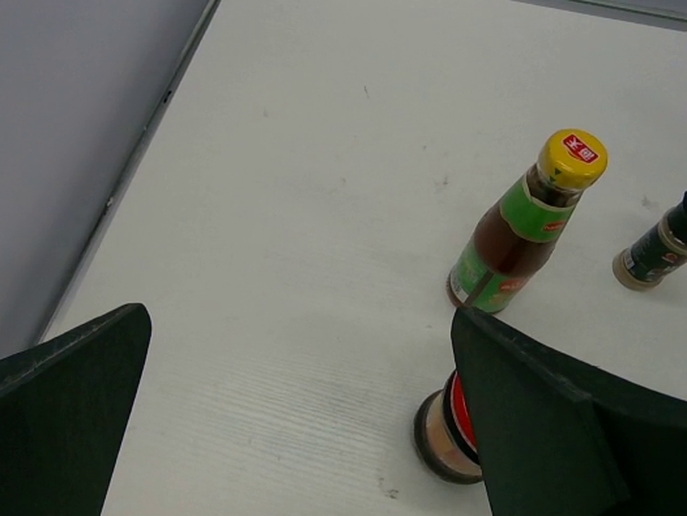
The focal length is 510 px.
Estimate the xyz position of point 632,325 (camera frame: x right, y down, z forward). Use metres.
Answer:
(0.237, 0.056, 0.427)

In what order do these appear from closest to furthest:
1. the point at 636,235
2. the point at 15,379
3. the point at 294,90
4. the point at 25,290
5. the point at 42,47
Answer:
the point at 15,379
the point at 42,47
the point at 25,290
the point at 636,235
the point at 294,90

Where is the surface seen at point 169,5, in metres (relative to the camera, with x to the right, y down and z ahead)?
(-0.189, -0.274, 0.542)

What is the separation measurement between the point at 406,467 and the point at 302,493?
0.08 meters

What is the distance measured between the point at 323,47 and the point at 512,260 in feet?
1.15

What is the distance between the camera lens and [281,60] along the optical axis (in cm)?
54.4

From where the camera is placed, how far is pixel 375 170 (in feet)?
1.59

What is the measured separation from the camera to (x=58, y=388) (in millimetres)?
95

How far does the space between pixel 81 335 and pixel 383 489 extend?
303 mm

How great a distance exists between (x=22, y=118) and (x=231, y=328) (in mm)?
228

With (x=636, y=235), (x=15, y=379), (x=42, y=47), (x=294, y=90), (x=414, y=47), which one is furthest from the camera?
(x=414, y=47)

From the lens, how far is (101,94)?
461 mm

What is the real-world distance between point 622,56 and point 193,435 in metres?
0.58

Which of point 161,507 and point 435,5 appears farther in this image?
point 435,5

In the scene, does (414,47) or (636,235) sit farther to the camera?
(414,47)

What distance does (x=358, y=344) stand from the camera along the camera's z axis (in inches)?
16.05

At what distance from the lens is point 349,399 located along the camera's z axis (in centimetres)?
38.8

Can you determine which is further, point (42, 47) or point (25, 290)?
point (25, 290)

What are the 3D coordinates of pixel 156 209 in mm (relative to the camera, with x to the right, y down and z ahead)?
(-169, -44, 453)

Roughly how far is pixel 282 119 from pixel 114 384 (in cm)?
42.2

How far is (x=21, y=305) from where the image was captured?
1.362 ft

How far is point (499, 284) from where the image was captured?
357 mm

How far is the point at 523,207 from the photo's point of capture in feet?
0.97
